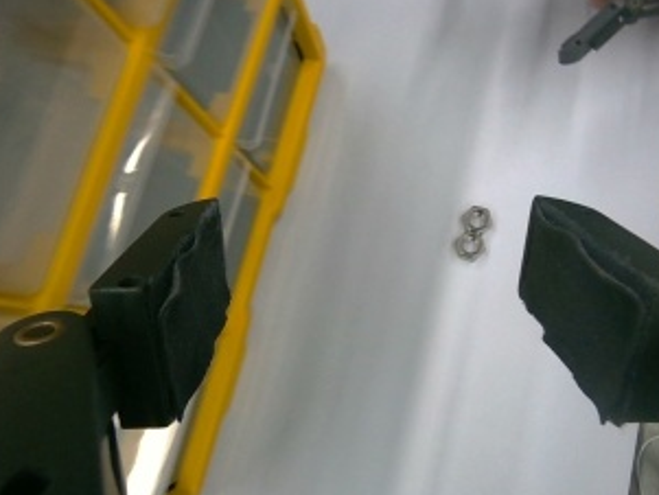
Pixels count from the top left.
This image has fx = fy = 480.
[request] How far into the scene is the surface at (644, 68), counting from the camera? Reply in plain English.
[reply] Close to 14.8 in.
[request] How far into the scene is the surface at (88, 200), counting from the camera? Reply in plain English.
[reply] Close to 8.0 in.
[request] How far into the scene is the surface at (325, 331), counting from the camera? Reply in plain English.
[reply] Close to 15.2 in.
[request] How far into the scene is the surface at (143, 73), counting from the camera? Reply in plain English.
[reply] Close to 8.6 in.
[request] How far into the scene is the surface at (625, 79), counting from the camera? Reply in plain English.
[reply] Close to 14.9 in.
[request] How far into the scene is the surface at (266, 108), counting from the camera? Reply in plain English.
[reply] Close to 13.1 in.
[request] Find out if the surface at (511, 373) is farther than 30 in from the camera
Return a boolean.
[reply] false
